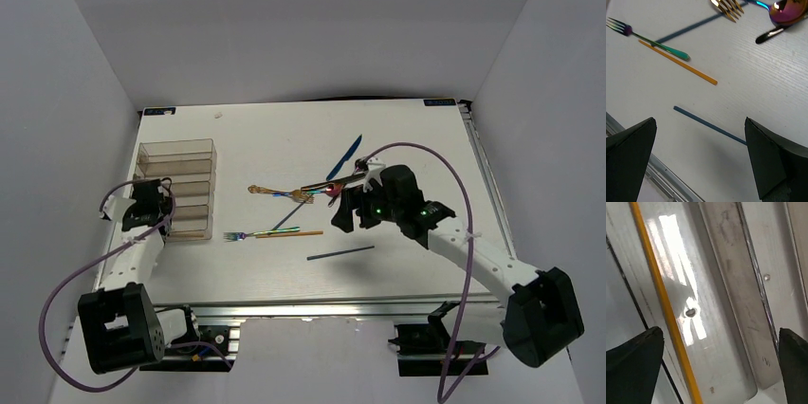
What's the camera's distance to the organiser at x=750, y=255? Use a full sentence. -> The organiser at x=750, y=255 sits 16.7 cm from the camera.
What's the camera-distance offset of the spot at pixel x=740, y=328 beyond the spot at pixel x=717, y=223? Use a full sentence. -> Compared with the spot at pixel x=717, y=223, the spot at pixel x=740, y=328 is farther from the lens by 4.5 cm.
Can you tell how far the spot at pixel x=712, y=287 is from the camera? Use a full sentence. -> The camera is separated from the spot at pixel x=712, y=287 by 22.4 cm.
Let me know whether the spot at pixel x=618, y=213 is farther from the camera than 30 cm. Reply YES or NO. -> NO
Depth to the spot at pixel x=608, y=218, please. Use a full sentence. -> The spot at pixel x=608, y=218 appears at a camera distance of 18.7 cm.
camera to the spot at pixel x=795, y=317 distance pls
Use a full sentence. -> The z-distance from the camera to the spot at pixel x=795, y=317 is 26.4 cm.
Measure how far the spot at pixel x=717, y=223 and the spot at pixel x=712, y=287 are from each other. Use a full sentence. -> A string stretched from the spot at pixel x=717, y=223 to the spot at pixel x=712, y=287 would measure 5.4 cm.
